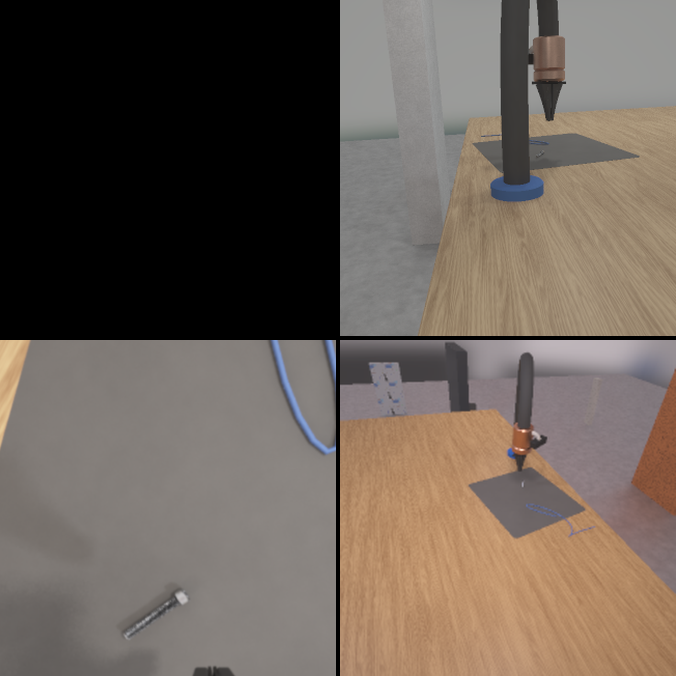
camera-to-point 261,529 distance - 20.2 centimetres.
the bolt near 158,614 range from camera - 20.3 centimetres.
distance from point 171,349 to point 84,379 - 5.4 centimetres.
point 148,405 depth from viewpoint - 20.8 centimetres.
